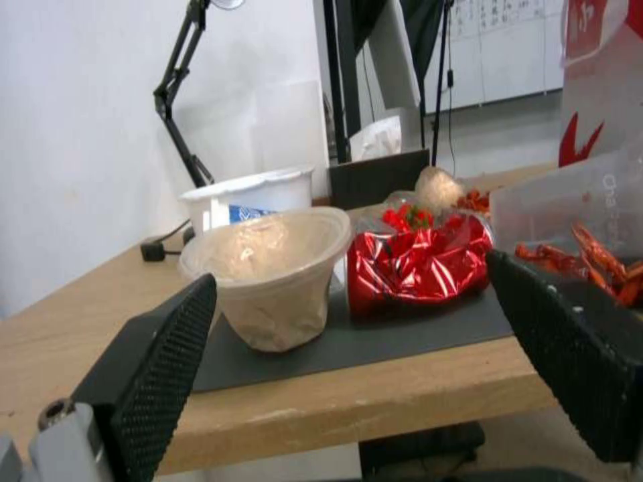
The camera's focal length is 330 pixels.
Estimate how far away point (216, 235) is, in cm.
33.9
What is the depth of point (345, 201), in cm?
72.5
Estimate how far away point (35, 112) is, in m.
0.767
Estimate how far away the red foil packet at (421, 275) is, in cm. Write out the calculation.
Actual size: about 6.1 cm
Endpoints: (412, 232), (427, 304)
Size in the image = sqrt((427 - 412)^2 + (304 - 232)^2) = 74 px
Distance from the camera = focal length * actual size / size in the image = 330 * 6.1 / 74 = 27.2 cm
